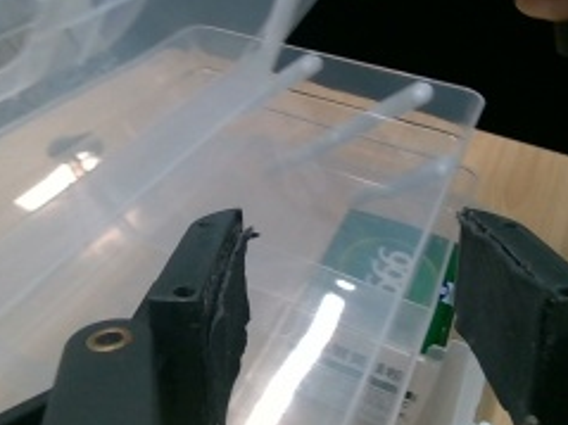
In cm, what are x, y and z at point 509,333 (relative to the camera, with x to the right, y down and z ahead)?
(3.5, 1.9, 7.9)

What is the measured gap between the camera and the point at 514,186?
472 mm

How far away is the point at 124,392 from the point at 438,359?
0.644ft

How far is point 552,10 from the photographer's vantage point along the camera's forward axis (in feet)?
0.89

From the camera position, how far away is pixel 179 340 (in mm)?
72

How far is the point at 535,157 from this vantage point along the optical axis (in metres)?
0.51

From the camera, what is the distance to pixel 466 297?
0.311ft

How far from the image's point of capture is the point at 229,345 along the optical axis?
0.09 m

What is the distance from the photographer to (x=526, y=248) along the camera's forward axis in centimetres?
8.2

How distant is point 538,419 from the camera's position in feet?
0.24

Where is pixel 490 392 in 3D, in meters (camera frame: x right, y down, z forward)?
(0.125, 0.109, 0.306)

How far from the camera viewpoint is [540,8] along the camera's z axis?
0.894ft

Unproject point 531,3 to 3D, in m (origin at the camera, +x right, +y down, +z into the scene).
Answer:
(0.133, -0.113, 0.274)
